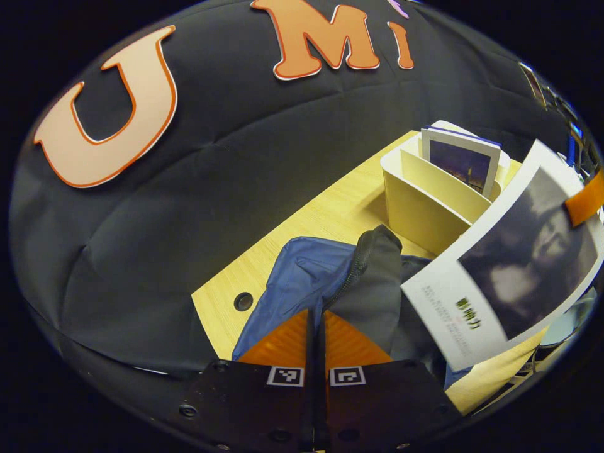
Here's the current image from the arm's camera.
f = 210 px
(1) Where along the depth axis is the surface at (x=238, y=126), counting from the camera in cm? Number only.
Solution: 32.8
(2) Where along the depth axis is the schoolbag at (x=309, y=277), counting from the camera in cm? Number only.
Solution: 33.5
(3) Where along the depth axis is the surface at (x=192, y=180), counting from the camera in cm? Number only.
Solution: 34.7
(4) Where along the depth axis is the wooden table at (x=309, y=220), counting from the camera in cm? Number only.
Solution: 57.2
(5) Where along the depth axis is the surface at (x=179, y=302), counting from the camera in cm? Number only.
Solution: 48.2
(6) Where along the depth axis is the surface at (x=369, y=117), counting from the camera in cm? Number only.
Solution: 52.8
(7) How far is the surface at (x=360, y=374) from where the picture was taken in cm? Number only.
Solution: 5.9
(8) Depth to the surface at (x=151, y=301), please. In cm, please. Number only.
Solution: 39.6
